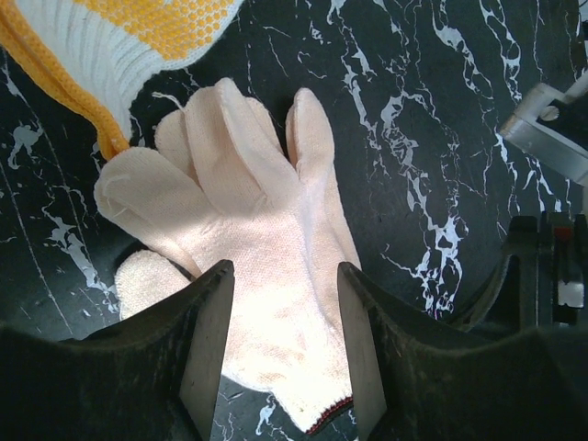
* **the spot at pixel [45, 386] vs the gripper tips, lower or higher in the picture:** Lower
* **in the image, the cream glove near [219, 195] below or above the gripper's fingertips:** Above
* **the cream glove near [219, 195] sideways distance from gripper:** Left 3.5 cm
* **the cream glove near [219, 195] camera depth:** 18.9 cm
